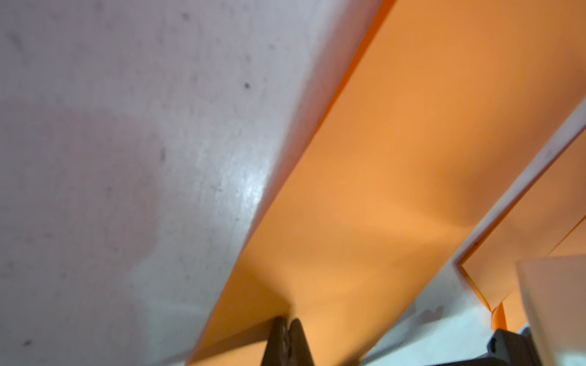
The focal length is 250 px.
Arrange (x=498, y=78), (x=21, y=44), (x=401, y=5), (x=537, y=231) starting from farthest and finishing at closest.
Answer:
(x=537, y=231), (x=498, y=78), (x=401, y=5), (x=21, y=44)

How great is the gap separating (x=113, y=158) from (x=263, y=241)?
0.042 m

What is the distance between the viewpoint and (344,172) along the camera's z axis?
0.238ft

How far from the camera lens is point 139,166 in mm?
49

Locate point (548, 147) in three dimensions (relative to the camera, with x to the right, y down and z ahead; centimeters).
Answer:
(12.0, -1.5, 12.1)

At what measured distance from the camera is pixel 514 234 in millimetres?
151

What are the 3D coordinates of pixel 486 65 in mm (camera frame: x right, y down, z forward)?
(55, -31, 74)

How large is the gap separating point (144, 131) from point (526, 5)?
100 mm

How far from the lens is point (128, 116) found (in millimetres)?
45

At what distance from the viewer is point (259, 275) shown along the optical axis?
78 millimetres

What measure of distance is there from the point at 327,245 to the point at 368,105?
0.144ft

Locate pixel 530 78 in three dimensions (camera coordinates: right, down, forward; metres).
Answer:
(0.077, -0.031, 0.084)

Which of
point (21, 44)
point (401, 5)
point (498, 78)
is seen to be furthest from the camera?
point (498, 78)

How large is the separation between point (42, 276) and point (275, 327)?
0.214 feet

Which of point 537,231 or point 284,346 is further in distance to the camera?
point 537,231

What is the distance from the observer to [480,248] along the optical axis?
5.48 inches

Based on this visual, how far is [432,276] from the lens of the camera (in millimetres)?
132

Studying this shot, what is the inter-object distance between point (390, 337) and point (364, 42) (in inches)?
6.10

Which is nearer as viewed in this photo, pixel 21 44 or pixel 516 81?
pixel 21 44

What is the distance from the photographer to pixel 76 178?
0.045m

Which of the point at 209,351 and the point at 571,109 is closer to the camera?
the point at 209,351

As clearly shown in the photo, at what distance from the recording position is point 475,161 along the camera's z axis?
0.307 feet

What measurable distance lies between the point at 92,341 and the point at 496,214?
173mm
